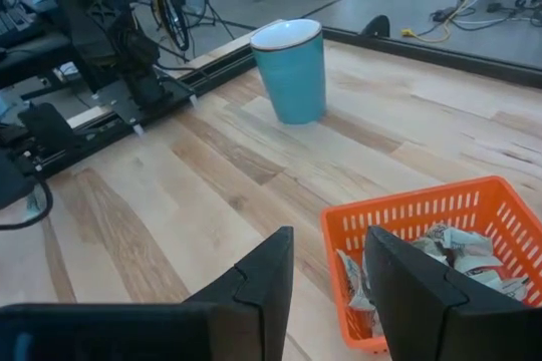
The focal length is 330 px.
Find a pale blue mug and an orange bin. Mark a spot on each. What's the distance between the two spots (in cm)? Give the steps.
Pale blue mug: pixel (285, 43), depth ≈ 39.6 cm
Orange bin: pixel (477, 205), depth ≈ 27.8 cm
Offset in the image plane ≈ 25.3 cm
Depth offset = 39.6 - 27.8 = 11.8 cm
Straight-line distance = sqrt(offset in the image plane^2 + depth offset^2) = sqrt(25.3^2 + 11.8^2) = 27.9 cm
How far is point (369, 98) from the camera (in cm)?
49.1
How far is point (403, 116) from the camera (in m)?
0.444
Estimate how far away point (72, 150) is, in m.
0.509
